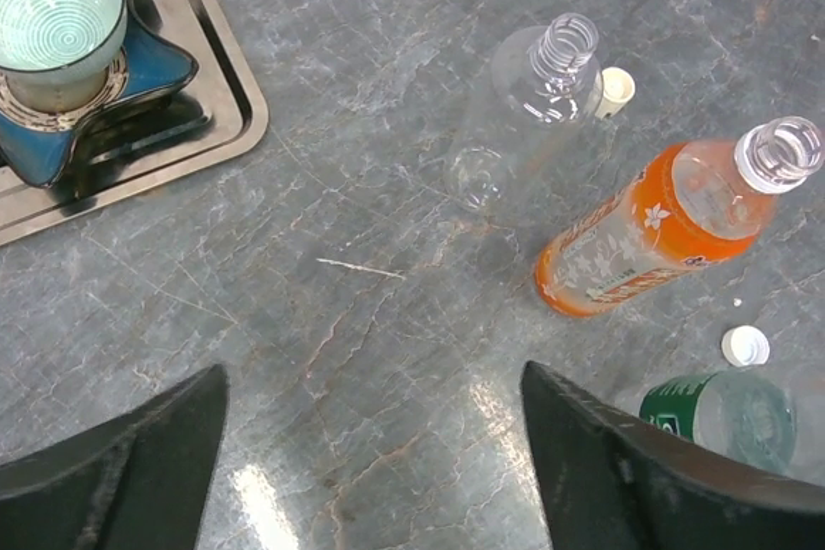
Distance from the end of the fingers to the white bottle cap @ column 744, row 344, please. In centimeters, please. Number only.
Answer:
41.2
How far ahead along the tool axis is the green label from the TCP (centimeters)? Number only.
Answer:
8.4
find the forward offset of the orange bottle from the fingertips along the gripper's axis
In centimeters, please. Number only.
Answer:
11.7
